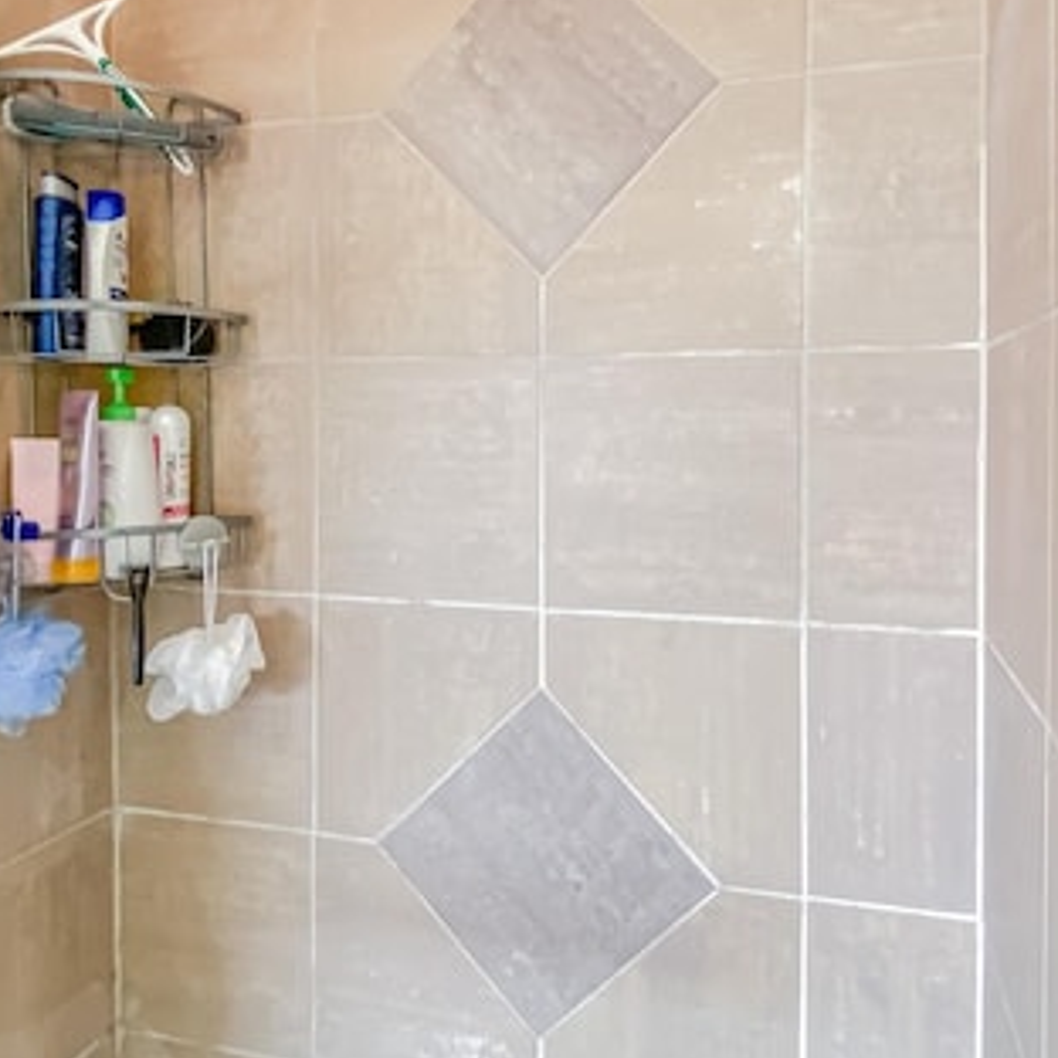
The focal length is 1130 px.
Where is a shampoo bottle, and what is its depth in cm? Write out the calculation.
Pixel: (127, 476)
Edges: (123, 367), (127, 571)
Size in pixels = √((127 − 123)² + (571 − 367)²) = 204 px
True size ≈ 21.3 cm
Distance from the camera = focal length × true size ÷ size in pixels = 1130 × 21.3 ÷ 204 = 118.0 cm
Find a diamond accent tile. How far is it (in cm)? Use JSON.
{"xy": [551, 96], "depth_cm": 119.2}
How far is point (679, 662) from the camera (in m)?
1.174
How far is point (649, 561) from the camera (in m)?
1.179
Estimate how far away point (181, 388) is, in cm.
129.8
